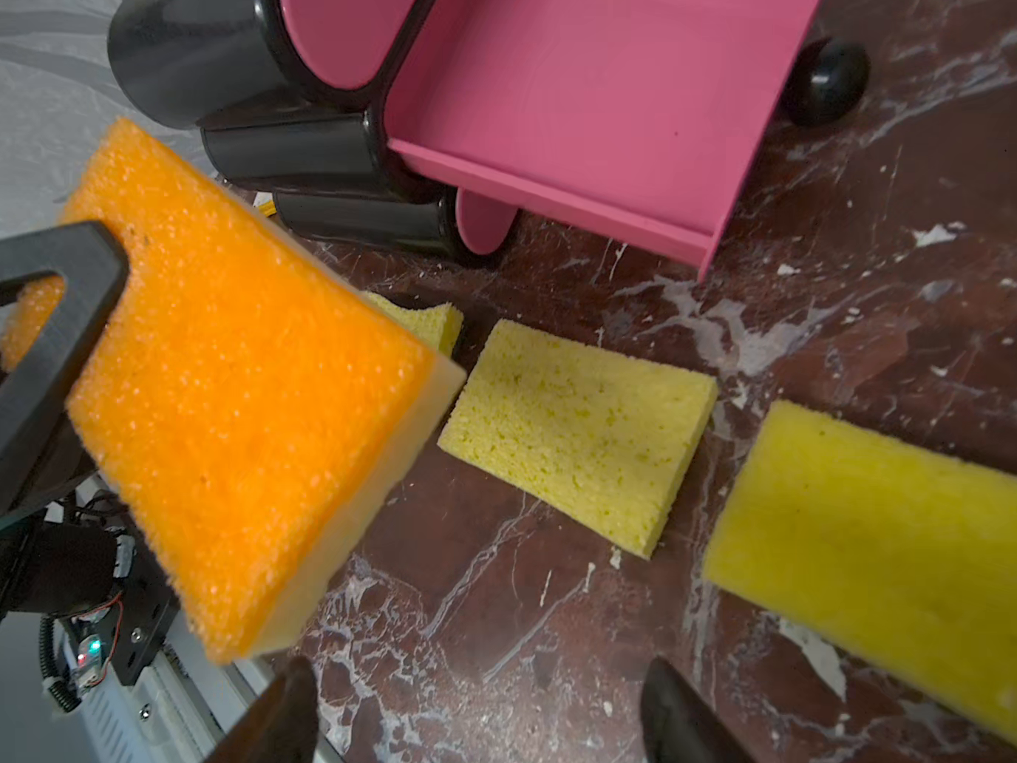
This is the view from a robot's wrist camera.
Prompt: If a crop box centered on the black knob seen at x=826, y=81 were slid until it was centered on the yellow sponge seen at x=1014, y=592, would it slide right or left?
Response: right

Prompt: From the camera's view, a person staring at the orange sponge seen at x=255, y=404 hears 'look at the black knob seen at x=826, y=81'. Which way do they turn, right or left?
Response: right

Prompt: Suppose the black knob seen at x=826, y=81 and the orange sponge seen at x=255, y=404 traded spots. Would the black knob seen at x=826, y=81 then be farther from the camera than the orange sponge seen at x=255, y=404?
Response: no

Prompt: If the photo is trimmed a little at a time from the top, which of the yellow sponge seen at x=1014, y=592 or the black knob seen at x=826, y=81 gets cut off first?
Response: the black knob

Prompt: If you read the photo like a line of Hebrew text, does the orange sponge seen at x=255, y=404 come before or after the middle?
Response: after

